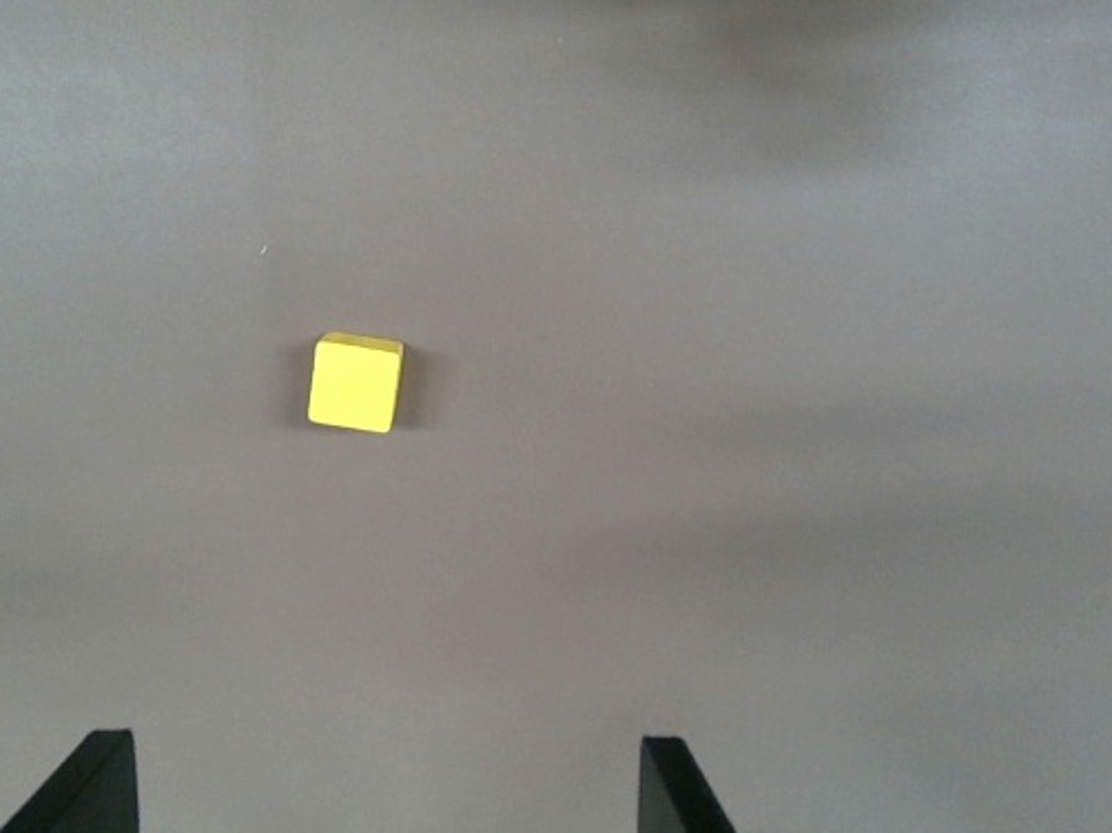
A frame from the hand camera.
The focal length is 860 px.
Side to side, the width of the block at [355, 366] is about 4.9 centimetres.
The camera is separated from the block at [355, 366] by 50.4 centimetres.
